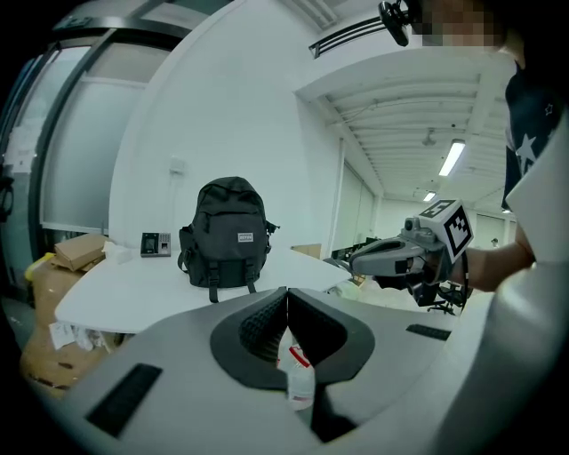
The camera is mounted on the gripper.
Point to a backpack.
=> x=225, y=245
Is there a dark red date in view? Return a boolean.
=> false
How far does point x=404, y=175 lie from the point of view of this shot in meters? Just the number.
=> 2.777
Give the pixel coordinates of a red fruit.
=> no red fruit in this image
